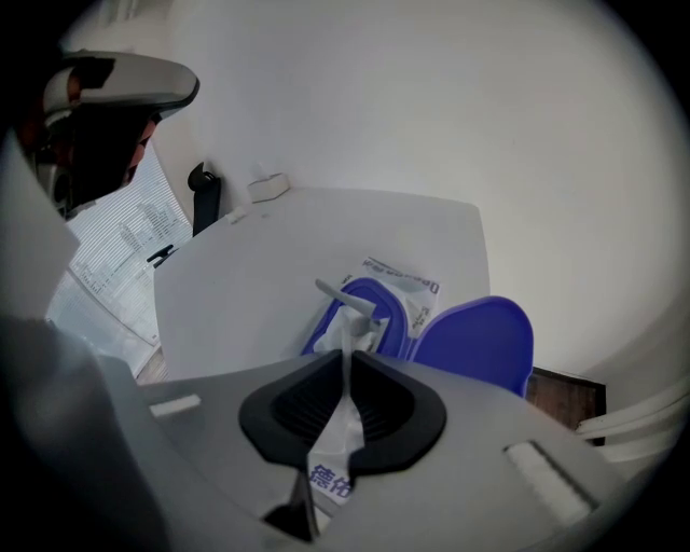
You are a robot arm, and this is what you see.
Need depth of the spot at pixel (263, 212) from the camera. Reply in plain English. The depth of the spot at pixel (263, 212) is 17.0 inches.
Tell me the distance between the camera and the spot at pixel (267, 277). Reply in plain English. The estimated depth of the spot at pixel (267, 277) from the camera is 9.0 inches.
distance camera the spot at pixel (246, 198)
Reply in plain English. The image puts the spot at pixel (246, 198) at a depth of 31.4 inches.
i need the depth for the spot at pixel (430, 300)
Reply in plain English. The depth of the spot at pixel (430, 300) is 5.6 inches.
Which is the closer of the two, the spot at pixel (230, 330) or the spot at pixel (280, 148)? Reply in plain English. Between the spot at pixel (230, 330) and the spot at pixel (280, 148), the lens is nearest to the spot at pixel (230, 330).
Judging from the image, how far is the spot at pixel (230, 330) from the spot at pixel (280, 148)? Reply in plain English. The estimated distance from the spot at pixel (280, 148) to the spot at pixel (230, 330) is 23.8 inches.
